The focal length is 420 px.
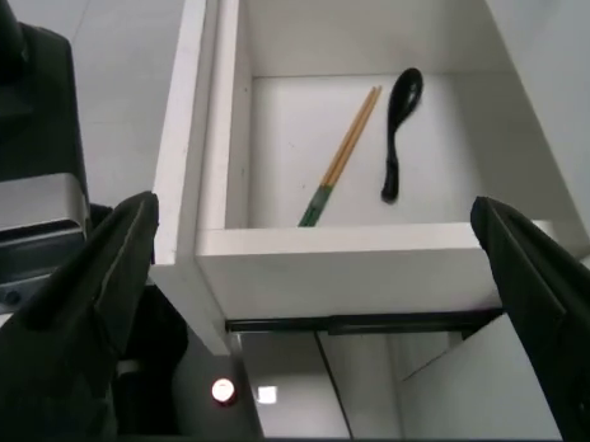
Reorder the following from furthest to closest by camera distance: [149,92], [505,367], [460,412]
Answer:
1. [149,92]
2. [460,412]
3. [505,367]

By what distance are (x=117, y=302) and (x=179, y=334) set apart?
456 mm

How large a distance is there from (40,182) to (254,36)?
27.6 centimetres

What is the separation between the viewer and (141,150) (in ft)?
3.086

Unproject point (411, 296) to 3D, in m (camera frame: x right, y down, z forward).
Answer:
(0.093, 0.060, 0.337)

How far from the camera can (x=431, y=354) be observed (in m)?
0.456

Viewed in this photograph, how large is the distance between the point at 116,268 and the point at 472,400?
0.355 metres

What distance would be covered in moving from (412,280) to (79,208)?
0.275 metres

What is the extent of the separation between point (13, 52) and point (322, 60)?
0.322 metres

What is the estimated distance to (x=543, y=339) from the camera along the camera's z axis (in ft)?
0.300

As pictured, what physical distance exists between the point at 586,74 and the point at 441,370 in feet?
1.022

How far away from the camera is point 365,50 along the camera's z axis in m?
0.486

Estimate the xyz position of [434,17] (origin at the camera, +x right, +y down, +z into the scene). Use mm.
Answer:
(152, -223, 451)

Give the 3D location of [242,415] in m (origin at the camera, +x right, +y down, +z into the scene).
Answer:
(-0.058, 0.214, 0.458)

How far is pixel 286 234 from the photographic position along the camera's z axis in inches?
10.29

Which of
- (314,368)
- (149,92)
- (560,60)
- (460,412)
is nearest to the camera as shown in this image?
(560,60)

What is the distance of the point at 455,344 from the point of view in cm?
39.1

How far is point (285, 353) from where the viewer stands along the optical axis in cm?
48.5

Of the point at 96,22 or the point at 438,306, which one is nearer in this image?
the point at 438,306

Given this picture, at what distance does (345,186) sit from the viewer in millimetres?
440

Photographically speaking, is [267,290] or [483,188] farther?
[483,188]

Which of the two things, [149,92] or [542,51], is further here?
[149,92]

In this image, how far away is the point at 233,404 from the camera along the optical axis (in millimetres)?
463
